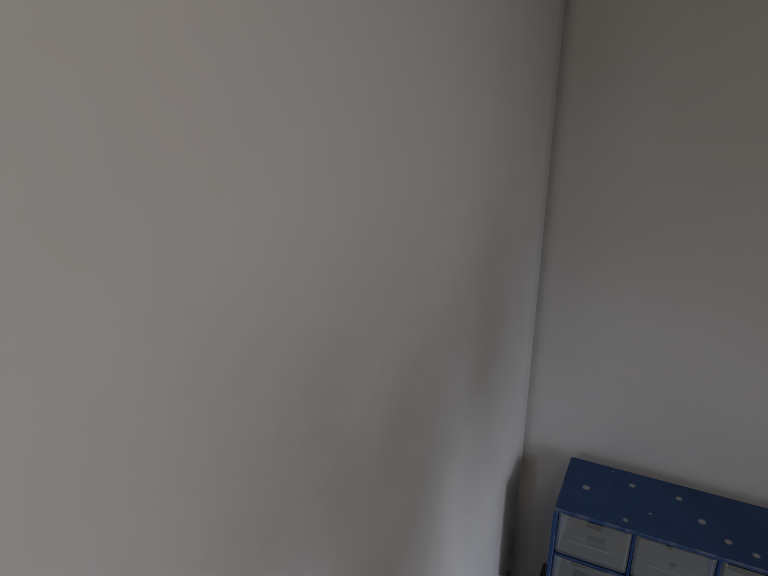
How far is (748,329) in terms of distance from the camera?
1050mm

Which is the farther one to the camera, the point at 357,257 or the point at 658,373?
the point at 658,373

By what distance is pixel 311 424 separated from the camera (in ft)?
1.54

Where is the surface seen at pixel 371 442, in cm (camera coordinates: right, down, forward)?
(-1.1, 14.0, 57.8)

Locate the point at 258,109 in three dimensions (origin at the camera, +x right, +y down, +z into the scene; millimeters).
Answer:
(-69, -99, 352)

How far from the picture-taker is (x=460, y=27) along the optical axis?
23.99 inches

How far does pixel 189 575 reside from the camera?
14.36 inches

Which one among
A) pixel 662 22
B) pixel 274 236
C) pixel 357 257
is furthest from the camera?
pixel 662 22

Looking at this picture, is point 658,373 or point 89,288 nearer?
point 89,288

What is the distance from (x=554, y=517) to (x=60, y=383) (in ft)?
3.38

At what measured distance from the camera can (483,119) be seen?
72.1cm

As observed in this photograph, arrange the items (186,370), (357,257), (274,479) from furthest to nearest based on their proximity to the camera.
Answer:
1. (357,257)
2. (274,479)
3. (186,370)

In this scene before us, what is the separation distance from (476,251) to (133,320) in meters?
0.54

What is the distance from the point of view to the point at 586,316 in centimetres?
116.4

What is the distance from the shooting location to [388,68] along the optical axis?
1.597 feet

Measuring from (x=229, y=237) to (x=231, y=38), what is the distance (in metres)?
0.10

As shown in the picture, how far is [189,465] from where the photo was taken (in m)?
0.35

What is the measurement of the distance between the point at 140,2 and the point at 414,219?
346 millimetres

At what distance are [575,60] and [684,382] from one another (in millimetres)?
586

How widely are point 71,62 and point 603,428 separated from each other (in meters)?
1.18

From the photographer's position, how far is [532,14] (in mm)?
837

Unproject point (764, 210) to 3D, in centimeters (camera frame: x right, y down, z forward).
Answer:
(58.4, -11.9, 97.9)

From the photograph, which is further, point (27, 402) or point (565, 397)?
point (565, 397)
